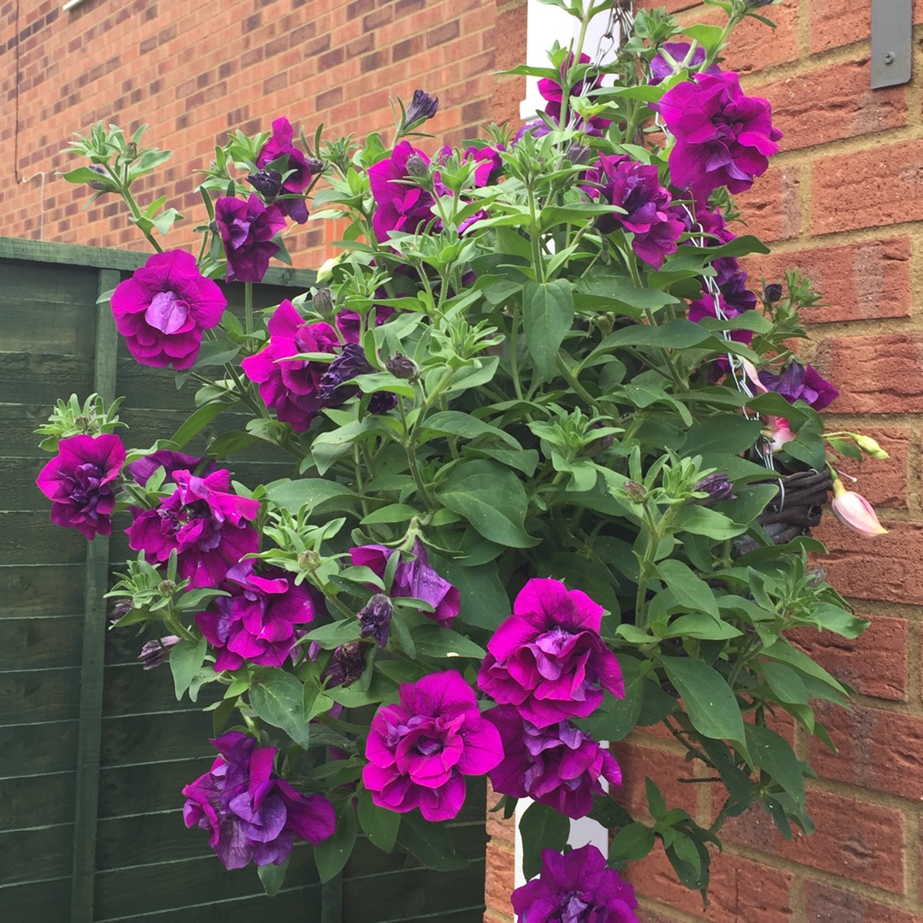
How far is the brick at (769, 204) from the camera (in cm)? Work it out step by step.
Opposite edges: (770, 167), (770, 244)
Actual size ≈ 9.6 cm
Size in the image = 244 - 167 = 77 px
Focal length ≈ 1080 px
Depth = focal length * actual size / size in the image = 1080 * 9.6 / 77 = 134.6 cm
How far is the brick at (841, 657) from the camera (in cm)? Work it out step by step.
Opposite edges: (787, 636), (907, 636)
Actual size ≈ 14.0 cm
Size in the image = 907 - 787 = 120 px
Depth = focal length * actual size / size in the image = 1080 * 14.0 / 120 = 126.0 cm
